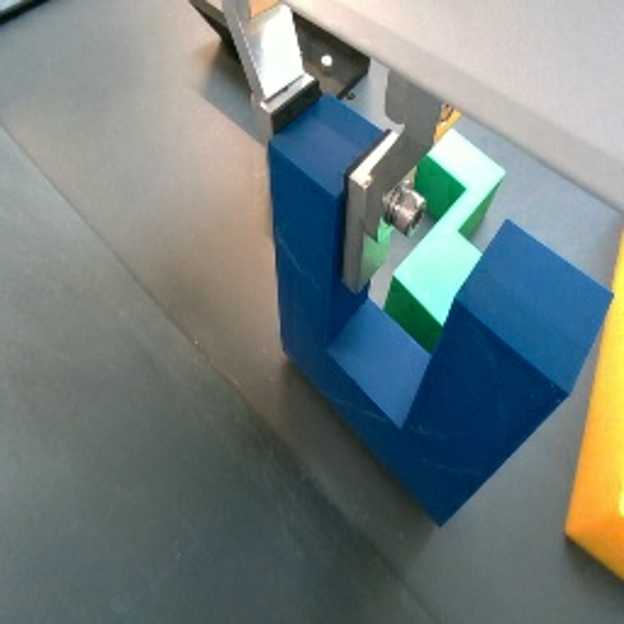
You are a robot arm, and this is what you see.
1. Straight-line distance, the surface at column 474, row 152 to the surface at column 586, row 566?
17.8 cm
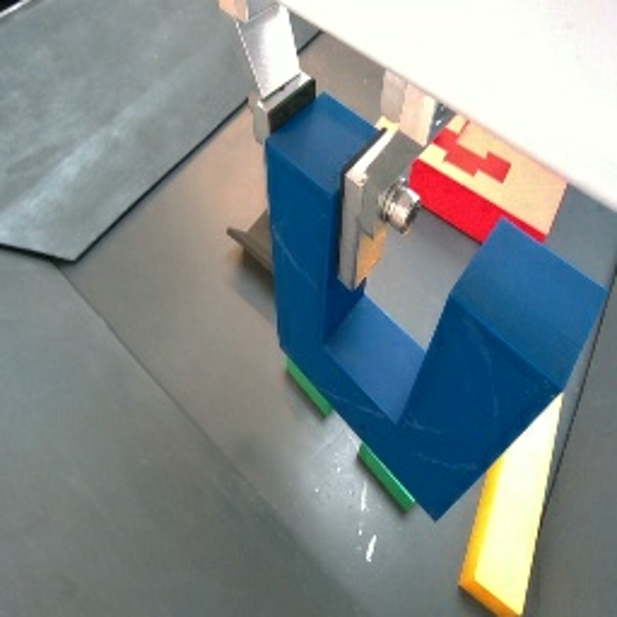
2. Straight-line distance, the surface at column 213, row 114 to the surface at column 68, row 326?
31.7 cm
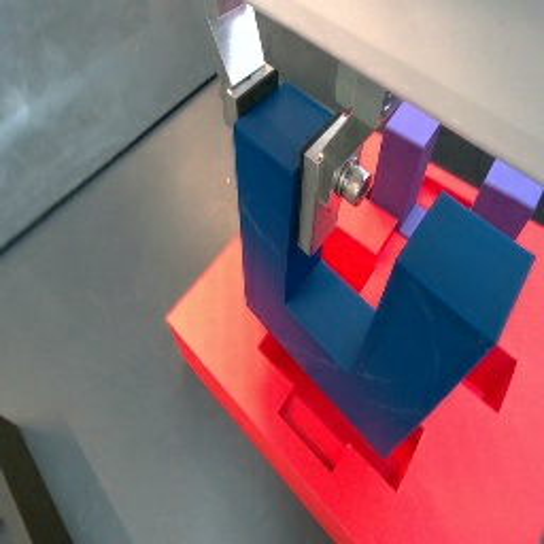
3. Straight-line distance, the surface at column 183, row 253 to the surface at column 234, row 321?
12.2 cm
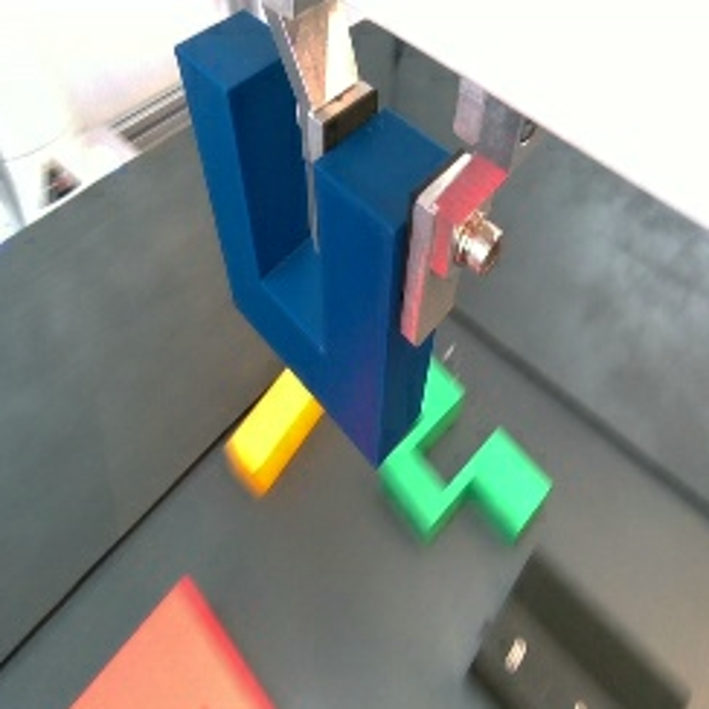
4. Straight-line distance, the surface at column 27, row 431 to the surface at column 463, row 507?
37.4 cm
